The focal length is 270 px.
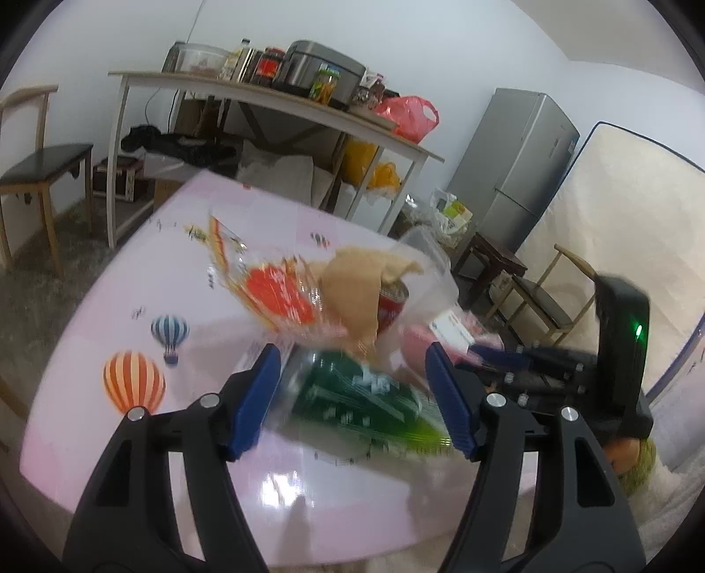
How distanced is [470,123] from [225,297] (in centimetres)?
250.9

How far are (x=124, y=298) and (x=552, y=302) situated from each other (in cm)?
180.3

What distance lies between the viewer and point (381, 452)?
0.750 ft

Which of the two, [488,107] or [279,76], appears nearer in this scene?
[279,76]

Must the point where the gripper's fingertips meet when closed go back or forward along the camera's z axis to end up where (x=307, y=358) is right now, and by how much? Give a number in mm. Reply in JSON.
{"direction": "forward", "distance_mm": 81}

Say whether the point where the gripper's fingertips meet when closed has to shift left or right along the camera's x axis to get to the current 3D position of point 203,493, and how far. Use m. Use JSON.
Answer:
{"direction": "left", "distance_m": 0.035}

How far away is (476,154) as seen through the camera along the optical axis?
199.1 cm

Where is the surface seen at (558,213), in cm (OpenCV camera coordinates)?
(154.2, -52.5, 157.5)

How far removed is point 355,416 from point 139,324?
24.2 centimetres

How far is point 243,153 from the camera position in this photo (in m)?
1.21

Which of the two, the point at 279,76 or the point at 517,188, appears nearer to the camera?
the point at 279,76

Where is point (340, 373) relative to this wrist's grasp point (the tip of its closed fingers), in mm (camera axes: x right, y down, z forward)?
(-10, 38, 81)

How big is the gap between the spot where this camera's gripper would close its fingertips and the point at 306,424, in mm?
142

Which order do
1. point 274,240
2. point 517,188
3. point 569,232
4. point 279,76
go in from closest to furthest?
point 274,240 < point 279,76 < point 569,232 < point 517,188

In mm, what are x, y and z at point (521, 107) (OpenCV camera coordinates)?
(1305, -1366, 1490)

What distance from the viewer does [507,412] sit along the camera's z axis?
0.07 meters

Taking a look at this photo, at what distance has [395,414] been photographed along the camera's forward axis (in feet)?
0.70

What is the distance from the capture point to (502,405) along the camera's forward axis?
7.3 cm

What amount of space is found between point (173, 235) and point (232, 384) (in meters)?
0.39

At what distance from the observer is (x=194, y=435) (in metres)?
0.06

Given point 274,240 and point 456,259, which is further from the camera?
point 456,259

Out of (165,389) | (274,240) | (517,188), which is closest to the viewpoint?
(165,389)

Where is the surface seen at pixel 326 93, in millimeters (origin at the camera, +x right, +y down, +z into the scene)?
(-83, -582, 686)

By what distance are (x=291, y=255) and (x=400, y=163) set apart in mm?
1959

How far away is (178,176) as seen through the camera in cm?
87.7

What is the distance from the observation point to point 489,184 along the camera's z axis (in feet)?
5.94

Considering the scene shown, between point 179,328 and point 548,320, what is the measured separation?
4.711 feet
